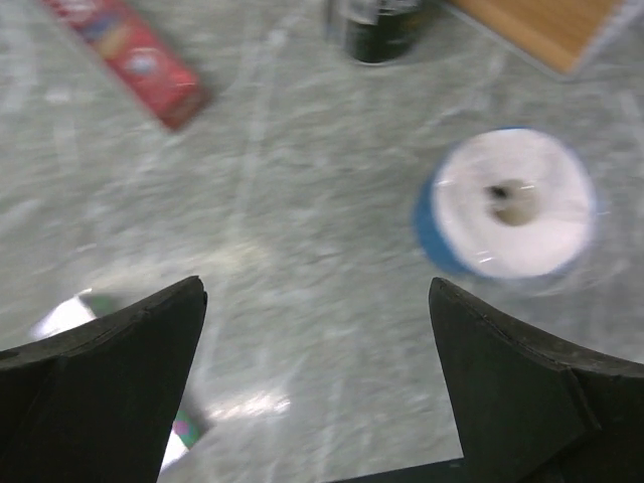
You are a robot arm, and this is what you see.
1. To line the red packet located at x=168, y=88 up horizontally with the blue-wrapped paper towel roll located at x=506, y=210 in the image, which way should it not slide, left or right?
left
2. Which direction, left or right, do you sweep the blue-wrapped paper towel roll to get it farther from the gripper, as the camera sees it?
right
3. Suppose a half-photo thumbnail must include the red packet located at x=168, y=88. Which half, left or right, should it show?
left
4. After mirroring the image top-to-bottom, which would appear higher, the blue-wrapped paper towel roll or the red packet located at x=168, y=88?
the blue-wrapped paper towel roll
